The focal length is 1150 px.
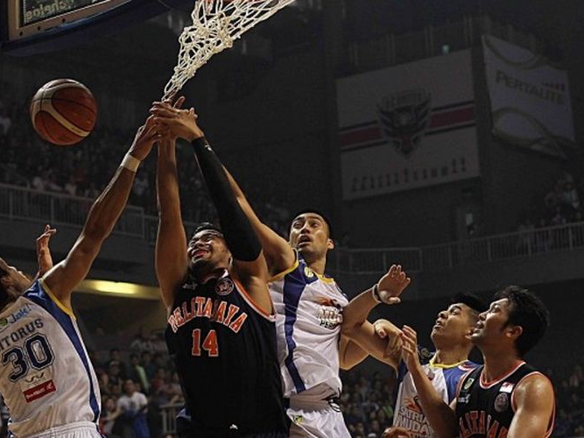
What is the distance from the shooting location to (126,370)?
56.4 ft

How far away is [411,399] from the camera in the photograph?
630 cm

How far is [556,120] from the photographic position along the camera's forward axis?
27.9m

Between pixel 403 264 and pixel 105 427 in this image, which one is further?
pixel 403 264

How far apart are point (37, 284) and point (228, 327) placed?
939mm

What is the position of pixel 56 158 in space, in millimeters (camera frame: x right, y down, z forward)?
(-4696, -1213, 22866)

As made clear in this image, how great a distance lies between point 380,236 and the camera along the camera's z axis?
91.0ft

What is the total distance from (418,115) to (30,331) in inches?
880

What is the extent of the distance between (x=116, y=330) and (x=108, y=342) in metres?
4.05

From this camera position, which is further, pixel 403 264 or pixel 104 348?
pixel 403 264

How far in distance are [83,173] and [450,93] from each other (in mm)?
8911

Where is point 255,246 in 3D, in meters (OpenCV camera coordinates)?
(-0.16, 0.12, 5.08)

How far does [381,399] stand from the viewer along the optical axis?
20472 millimetres

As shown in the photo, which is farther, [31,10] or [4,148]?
[4,148]

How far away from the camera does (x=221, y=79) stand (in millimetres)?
29247

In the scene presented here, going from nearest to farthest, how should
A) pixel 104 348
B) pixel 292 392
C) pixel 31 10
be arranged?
pixel 292 392, pixel 31 10, pixel 104 348

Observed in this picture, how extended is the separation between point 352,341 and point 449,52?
2114 cm

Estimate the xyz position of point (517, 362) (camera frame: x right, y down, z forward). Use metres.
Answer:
(1.04, 0.66, 5.29)

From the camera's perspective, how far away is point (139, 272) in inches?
862

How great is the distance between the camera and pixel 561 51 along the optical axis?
28.7m

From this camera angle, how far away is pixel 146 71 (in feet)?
91.8

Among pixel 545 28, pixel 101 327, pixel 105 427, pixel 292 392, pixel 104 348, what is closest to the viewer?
pixel 292 392

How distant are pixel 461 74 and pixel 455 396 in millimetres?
21434
